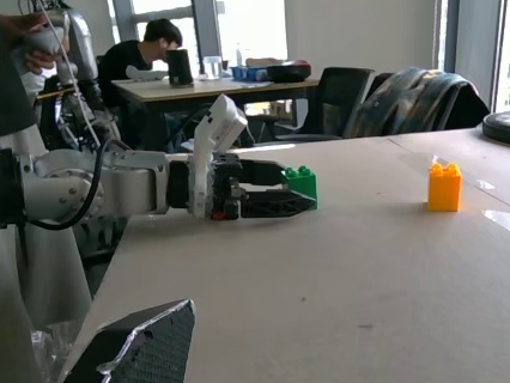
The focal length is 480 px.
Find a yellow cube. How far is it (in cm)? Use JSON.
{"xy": [444, 181], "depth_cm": 46.2}
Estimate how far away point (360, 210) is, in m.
0.495
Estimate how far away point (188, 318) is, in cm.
10.1
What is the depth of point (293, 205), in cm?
47.5
